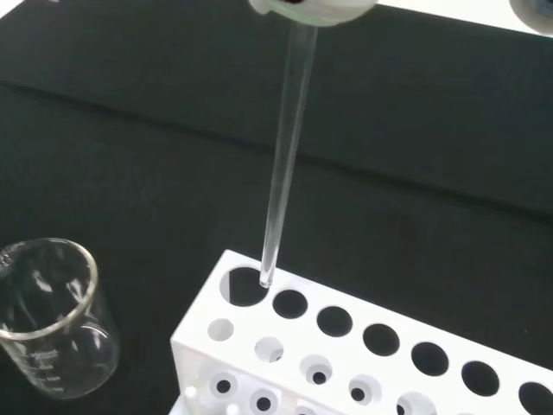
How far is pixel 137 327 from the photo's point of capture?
40.6cm

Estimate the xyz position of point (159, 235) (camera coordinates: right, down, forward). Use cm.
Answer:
(-10.5, 2.4, 46.5)

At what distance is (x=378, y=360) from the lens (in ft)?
1.025

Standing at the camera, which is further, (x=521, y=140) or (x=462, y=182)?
(x=521, y=140)

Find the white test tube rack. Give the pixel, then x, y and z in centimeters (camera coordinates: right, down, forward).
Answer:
[362,355], at (4.9, 8.7, 31.3)

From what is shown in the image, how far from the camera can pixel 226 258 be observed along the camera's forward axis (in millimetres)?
353

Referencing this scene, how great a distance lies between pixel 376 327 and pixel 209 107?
1.115 ft

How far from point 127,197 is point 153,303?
11.8 cm

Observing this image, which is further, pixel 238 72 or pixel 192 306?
pixel 238 72

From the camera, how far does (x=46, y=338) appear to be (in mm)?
302

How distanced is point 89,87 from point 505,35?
54.1 centimetres

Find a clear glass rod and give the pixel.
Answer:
(286, 163)

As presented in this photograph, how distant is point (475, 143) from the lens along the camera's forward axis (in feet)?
1.865

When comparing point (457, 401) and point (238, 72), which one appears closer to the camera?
point (457, 401)

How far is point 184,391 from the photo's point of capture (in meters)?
0.367

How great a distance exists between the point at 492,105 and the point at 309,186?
258 mm

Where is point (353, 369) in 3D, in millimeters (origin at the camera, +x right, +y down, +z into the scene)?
(43, 94, 307)

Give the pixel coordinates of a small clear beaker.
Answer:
[48,316]

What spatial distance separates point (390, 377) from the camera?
0.306 m

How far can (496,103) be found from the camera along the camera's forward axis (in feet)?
2.024
